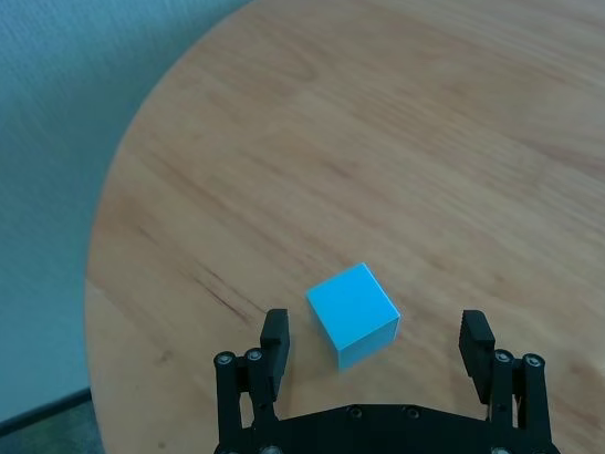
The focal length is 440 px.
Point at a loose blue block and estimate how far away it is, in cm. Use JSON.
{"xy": [354, 316], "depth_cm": 18.0}
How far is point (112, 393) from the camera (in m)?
0.19
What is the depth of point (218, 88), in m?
0.31
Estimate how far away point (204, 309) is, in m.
0.21
